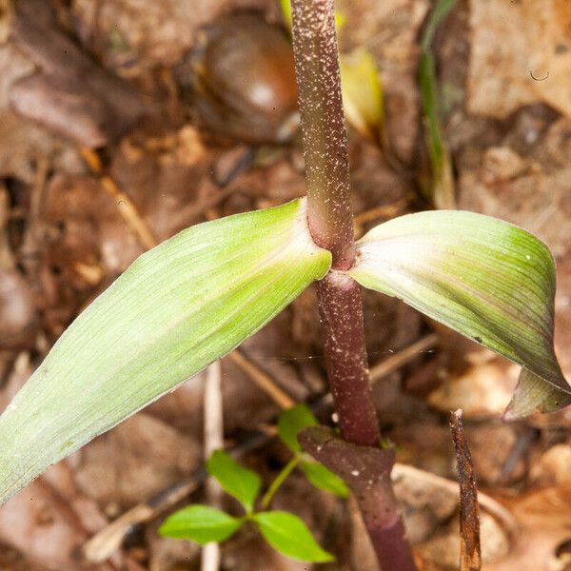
the small seedling at pixel column 248, row 493 - width: 2.2 centimeters
farther target (the acorn, the small seedling at pixel column 248, row 493): the acorn
width of the acorn: 1.8 centimeters
the small seedling at pixel column 248, row 493 to the acorn at pixel column 245, row 81 straight line: 7.1 centimeters
